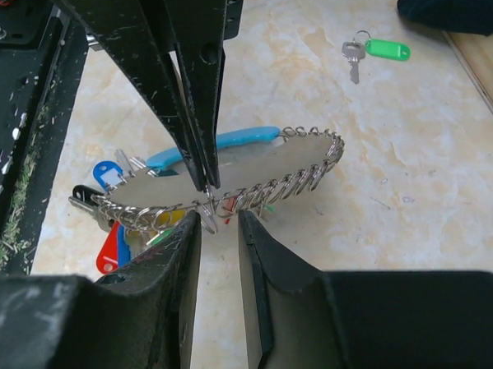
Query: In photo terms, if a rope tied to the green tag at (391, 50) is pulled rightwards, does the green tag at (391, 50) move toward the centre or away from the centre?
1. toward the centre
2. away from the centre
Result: 2
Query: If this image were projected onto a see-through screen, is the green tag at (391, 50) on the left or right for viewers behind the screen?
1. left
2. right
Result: 1
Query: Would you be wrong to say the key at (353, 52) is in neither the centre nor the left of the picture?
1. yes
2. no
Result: 2
